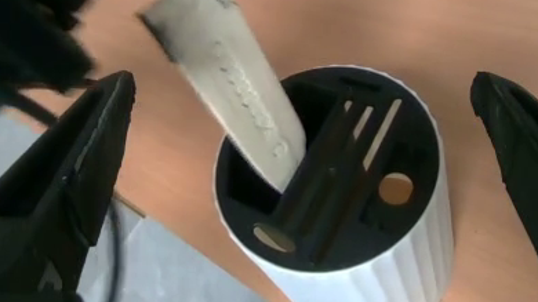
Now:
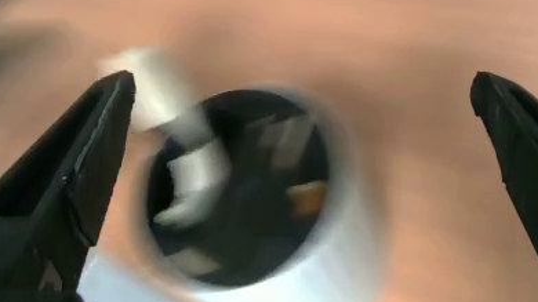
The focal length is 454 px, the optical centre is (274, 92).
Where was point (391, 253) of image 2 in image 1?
[454, 248]
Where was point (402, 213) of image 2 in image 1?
[468, 208]
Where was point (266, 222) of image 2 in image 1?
[343, 208]
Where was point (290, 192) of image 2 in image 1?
[366, 178]
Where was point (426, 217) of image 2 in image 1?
[495, 215]
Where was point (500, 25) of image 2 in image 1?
out of view
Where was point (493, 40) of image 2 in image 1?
out of view
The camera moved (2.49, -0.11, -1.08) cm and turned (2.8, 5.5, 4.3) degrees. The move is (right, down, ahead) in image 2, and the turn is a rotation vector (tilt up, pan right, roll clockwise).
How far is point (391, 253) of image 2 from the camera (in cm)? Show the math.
In image 1: (454, 248)
Lens distortion: small
Corrected for the turn = (454, 248) rotated by (-2.8, -5.5, -4.3) degrees = (420, 255)
Disparity in x = 420 - 391 = 29 px
Pixels from centre = 420 - 274 = 146 px
Depth = (focal length * move right - pixels from centre * move ahead) / disparity = (454 * 2.49 - 146 * (-1.08)) / 29 = (1130.46 - (-157.68)) / 29 = 1288.14 / 29 = 44.4 cm
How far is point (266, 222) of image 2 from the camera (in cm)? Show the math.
In image 1: (343, 208)
Lens distortion: small
Corrected for the turn = (343, 208) rotated by (-2.8, -5.5, -4.3) degrees = (309, 227)
Disparity in x = 309 - 266 = 43 px
Pixels from centre = 309 - 274 = 35 px
Depth = (focal length * move right - pixels from centre * move ahead) / disparity = (454 * 2.49 - 35 * (-1.08)) / 43 = (1130.46 - (-37.8)) / 43 = 1168.26 / 43 = 27.2 cm
